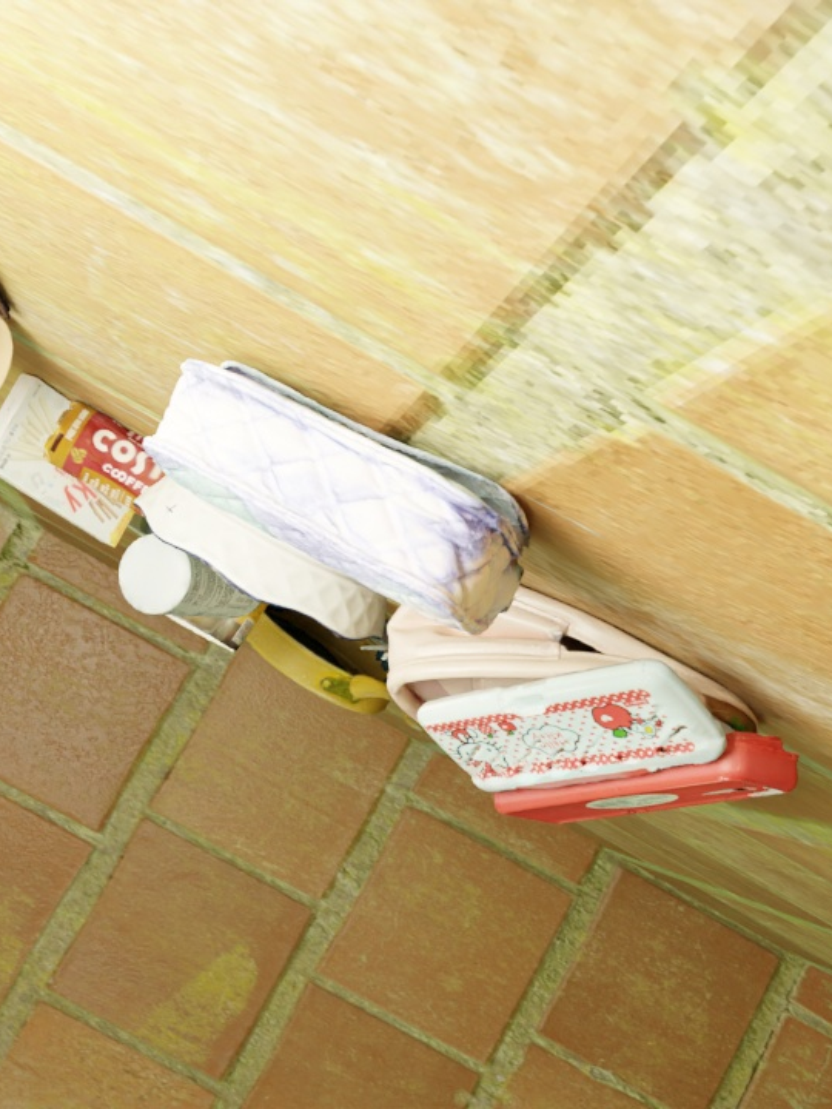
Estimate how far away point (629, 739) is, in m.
0.851
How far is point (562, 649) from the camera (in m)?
0.897
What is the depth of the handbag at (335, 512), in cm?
73.5
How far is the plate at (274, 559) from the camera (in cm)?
103.3
